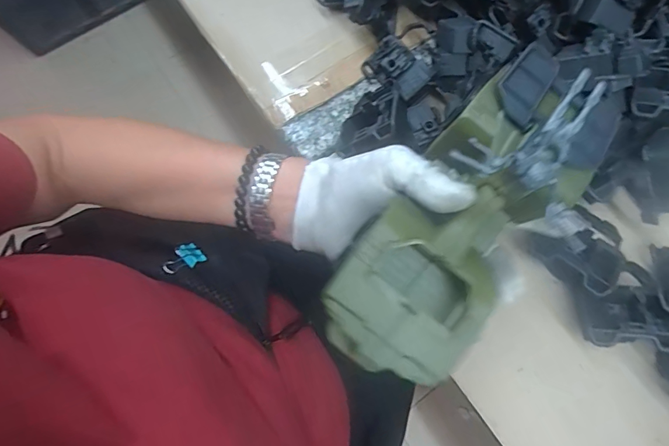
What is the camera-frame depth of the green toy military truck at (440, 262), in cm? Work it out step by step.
Opposite edges: (587, 67), (362, 368)
Real span across the view ≈ 20.4 cm
Span in the image = sqrt((587 - 362)^2 + (368 - 67)^2) = 376 px
Focal length ≈ 420 px
Depth = focal length * real span / span in the image = 420 * 20.4 / 376 = 22.8 cm
